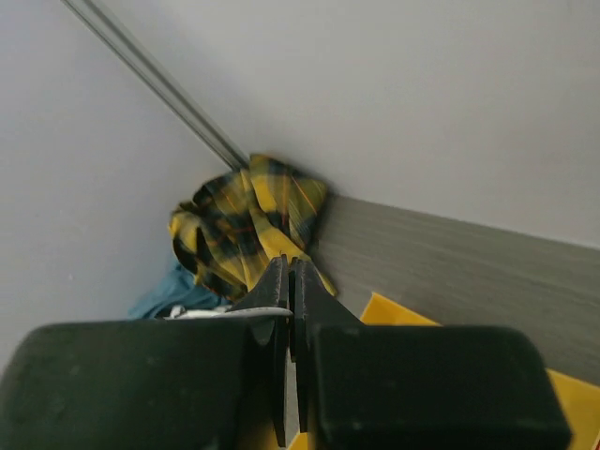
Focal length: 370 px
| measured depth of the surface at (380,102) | 32.3 cm |
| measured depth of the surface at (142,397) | 3.0 cm |
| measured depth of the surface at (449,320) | 35.7 cm |
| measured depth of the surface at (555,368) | 29.0 cm |
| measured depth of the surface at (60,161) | 48.8 cm |
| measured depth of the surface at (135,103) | 53.2 cm |
